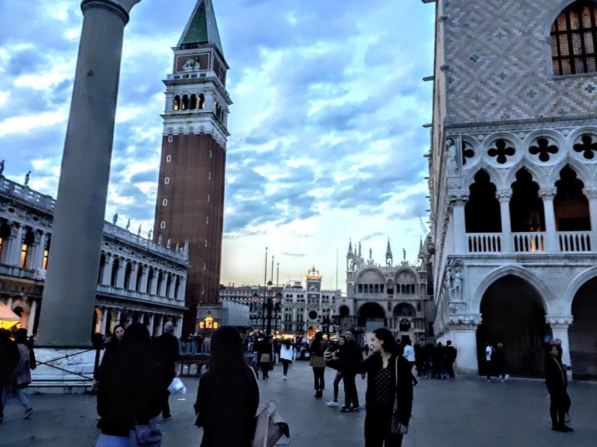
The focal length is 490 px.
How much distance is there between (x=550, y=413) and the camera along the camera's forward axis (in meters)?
8.82

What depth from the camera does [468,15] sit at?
20.9 metres

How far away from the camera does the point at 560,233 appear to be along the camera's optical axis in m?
18.4

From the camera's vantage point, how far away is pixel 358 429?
804 cm

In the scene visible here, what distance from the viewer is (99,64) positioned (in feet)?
40.8

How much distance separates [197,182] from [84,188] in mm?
49903

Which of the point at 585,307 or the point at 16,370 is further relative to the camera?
the point at 585,307

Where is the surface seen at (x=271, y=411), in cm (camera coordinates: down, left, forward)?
(133, 19, 350)

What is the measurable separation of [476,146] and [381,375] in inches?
654

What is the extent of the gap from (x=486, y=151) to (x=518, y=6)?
21.6 feet

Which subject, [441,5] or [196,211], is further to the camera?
[196,211]

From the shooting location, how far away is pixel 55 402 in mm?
9943

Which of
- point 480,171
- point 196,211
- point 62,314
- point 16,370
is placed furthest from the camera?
point 196,211

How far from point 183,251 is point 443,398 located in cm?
4653

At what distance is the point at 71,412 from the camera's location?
348 inches

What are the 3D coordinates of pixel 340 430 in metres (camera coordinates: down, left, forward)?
(3.31, -0.66, 7.90)

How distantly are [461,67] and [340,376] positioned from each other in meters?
14.8

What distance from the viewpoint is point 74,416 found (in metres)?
8.44

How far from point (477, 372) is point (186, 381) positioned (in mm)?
10858

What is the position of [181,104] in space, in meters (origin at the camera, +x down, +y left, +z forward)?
(-15.76, 15.56, 65.64)

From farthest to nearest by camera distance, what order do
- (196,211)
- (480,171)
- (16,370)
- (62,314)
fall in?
(196,211) > (480,171) > (62,314) > (16,370)

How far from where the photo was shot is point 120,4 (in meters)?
12.8

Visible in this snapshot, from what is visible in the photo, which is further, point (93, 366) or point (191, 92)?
point (191, 92)
